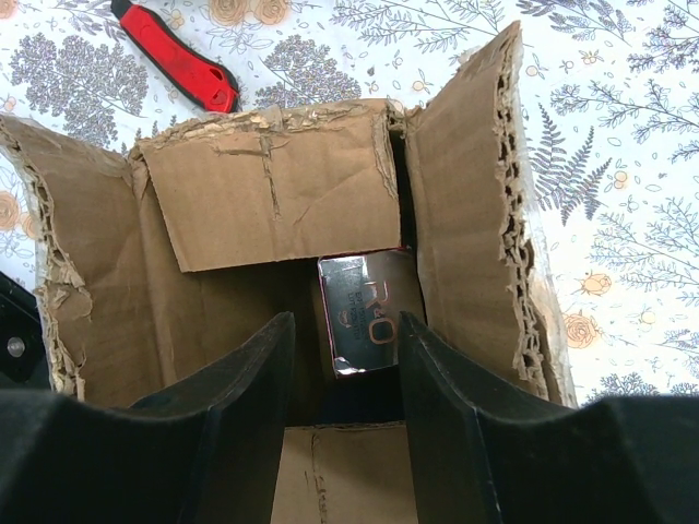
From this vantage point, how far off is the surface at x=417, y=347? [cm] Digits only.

11.2

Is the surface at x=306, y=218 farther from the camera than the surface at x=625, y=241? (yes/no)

No

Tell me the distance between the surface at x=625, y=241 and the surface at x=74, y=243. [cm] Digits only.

35.3

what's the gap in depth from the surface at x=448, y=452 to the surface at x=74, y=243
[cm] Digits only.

5.0

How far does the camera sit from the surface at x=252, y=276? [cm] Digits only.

20.9

